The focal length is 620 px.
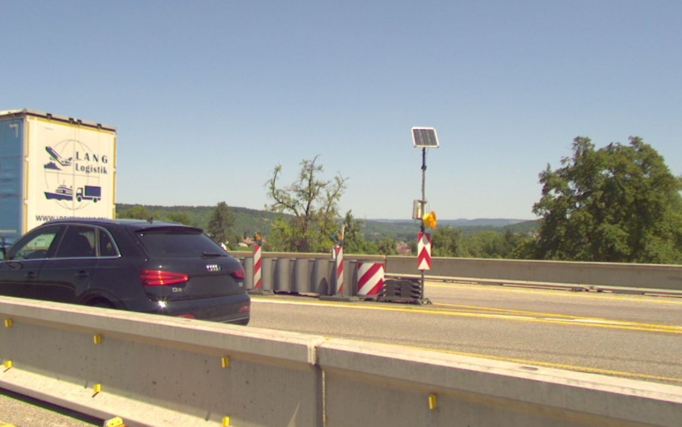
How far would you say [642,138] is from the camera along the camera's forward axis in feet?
179

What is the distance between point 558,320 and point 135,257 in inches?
287

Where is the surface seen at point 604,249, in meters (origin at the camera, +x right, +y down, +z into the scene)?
(20.38, 2.74, 50.60)

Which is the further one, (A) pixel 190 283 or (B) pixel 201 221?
(B) pixel 201 221

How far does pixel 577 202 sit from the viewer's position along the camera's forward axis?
178 ft

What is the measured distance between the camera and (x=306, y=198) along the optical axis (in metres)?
56.2

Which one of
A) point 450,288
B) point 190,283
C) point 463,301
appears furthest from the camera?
point 450,288

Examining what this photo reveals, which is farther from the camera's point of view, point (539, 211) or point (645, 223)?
point (539, 211)

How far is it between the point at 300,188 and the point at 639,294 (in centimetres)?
3987

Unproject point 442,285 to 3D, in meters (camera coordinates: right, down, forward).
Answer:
(3.22, 2.25, 20.33)

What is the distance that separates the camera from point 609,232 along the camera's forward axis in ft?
166

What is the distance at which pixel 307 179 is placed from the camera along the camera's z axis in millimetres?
56166

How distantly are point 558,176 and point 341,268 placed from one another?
44.2 meters

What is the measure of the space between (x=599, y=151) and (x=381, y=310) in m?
44.8

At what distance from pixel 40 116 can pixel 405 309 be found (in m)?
8.21

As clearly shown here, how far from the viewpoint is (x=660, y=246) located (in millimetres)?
49554

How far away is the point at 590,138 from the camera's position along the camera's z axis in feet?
172

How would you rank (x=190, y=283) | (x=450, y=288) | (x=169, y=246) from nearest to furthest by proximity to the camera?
(x=190, y=283)
(x=169, y=246)
(x=450, y=288)

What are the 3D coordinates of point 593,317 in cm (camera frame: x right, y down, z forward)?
(423, 172, 1096)

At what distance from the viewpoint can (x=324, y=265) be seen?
1374 cm

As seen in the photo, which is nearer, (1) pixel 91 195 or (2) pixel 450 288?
(1) pixel 91 195

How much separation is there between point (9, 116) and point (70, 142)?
1.34 metres

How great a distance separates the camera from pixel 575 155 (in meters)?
52.7
